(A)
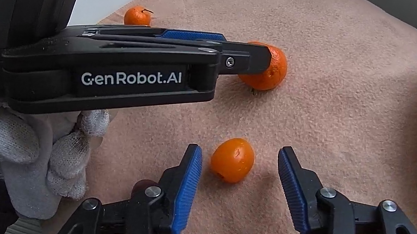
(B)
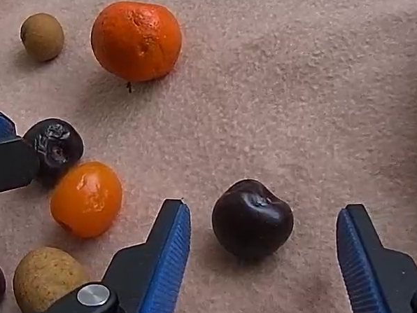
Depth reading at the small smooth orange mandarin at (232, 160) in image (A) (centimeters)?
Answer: 11.8 centimeters
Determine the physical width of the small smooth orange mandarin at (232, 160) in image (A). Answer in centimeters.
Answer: 2.4 centimeters
